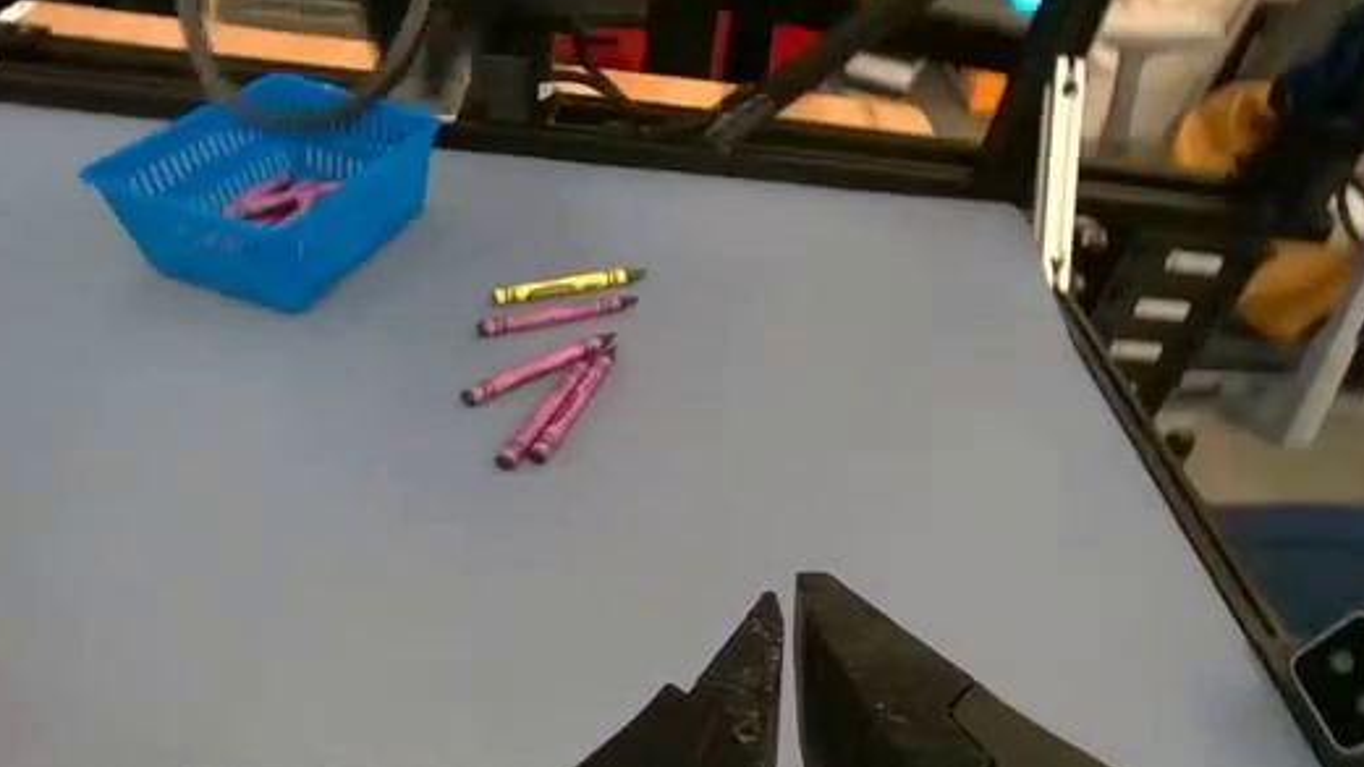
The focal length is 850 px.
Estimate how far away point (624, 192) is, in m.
0.568
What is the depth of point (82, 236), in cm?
45.6
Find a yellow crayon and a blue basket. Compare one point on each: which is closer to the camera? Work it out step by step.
Yellow crayon: at (603, 278), depth: about 48.4 cm
Blue basket: at (205, 242), depth: about 40.6 cm
Comparison: 40.6 < 48.4
Closer: blue basket
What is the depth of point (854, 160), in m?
0.613
